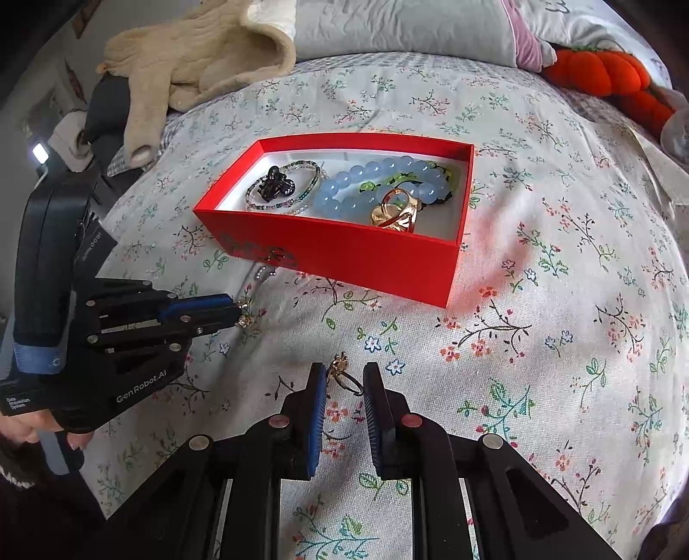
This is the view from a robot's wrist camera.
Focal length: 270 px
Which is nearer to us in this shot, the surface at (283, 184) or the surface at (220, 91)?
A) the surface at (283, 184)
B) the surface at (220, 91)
A
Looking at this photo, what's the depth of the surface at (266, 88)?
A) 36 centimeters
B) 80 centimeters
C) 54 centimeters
A
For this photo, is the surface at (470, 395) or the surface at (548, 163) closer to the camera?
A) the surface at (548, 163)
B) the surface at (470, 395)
B
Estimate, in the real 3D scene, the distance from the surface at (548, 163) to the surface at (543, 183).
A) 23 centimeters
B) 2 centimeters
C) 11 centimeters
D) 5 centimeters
D
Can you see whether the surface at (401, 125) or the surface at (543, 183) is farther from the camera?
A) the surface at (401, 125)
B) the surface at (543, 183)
A
